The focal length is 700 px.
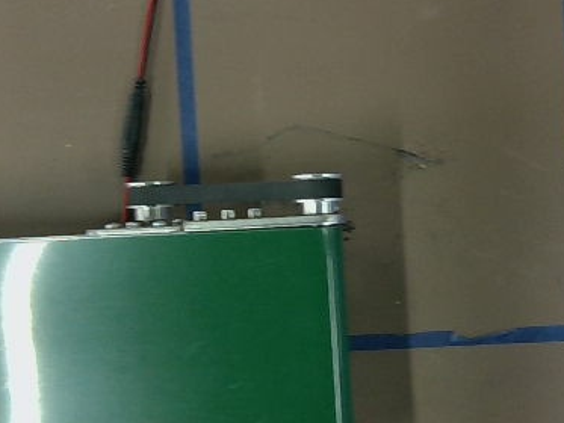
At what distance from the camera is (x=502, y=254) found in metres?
0.416

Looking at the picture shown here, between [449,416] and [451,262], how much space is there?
0.096 metres

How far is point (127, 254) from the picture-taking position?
37.9 centimetres

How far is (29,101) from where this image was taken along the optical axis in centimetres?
44.8

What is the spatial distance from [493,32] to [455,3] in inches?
1.13

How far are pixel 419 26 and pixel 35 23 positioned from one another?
23.3cm

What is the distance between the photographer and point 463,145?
41.8 centimetres

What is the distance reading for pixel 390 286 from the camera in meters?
0.424

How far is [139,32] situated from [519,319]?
0.954 ft

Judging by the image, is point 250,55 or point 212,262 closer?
point 212,262

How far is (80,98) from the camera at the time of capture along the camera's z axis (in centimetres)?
44.4

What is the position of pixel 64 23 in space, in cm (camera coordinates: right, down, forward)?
(-13.1, -11.4, 44.4)

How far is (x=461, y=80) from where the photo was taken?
41.7cm

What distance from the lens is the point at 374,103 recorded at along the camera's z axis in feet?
1.389

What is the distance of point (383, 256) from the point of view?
1.392ft

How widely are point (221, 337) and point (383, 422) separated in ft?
0.411

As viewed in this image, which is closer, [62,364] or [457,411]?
[62,364]

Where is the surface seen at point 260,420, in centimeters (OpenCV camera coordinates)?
(-1.1, 11.1, 37.1)

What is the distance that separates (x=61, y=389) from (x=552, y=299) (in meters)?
0.287

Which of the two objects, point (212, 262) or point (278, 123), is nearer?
point (212, 262)

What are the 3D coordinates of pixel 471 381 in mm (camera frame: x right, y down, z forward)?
(116, 105, 420)
